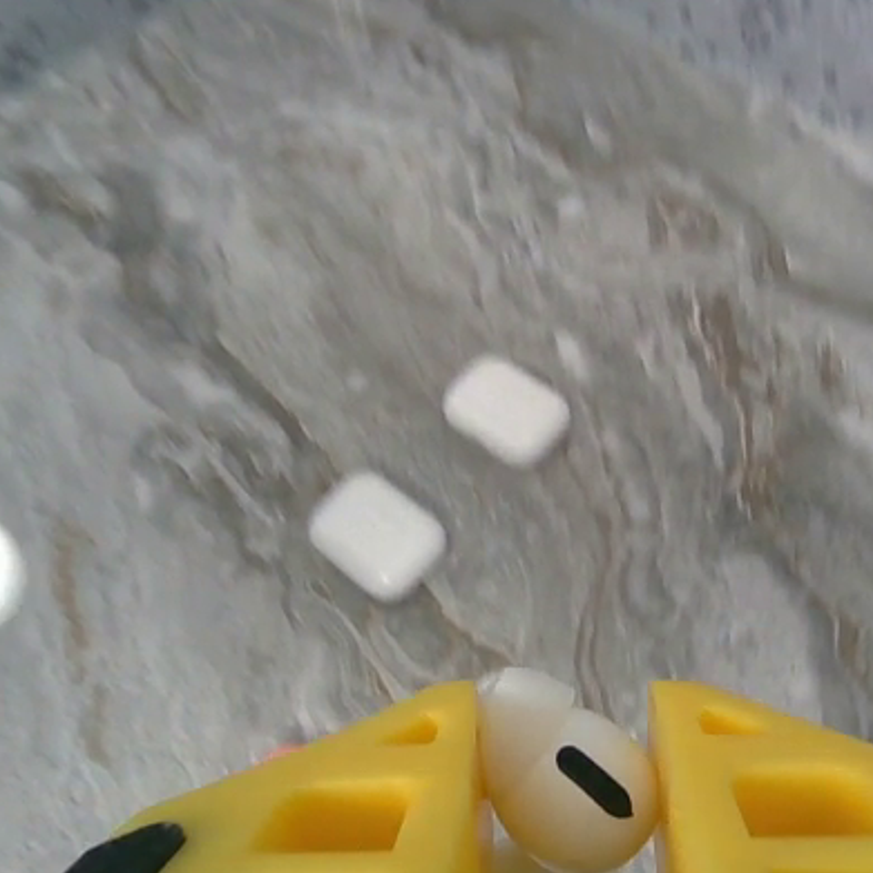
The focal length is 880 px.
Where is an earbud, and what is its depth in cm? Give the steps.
Position in the image: (561, 778)
Edge pixels: (477, 718), (644, 845)
Size in the image = √((644 − 477)² + (845 − 718)²) = 210 px
Actual size ≈ 2.0 cm
Depth = focal length × actual size ÷ size in the image = 880 × 2.0 ÷ 210 = 8.4 cm
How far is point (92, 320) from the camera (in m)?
0.479
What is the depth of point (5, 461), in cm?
43.0
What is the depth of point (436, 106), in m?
0.582
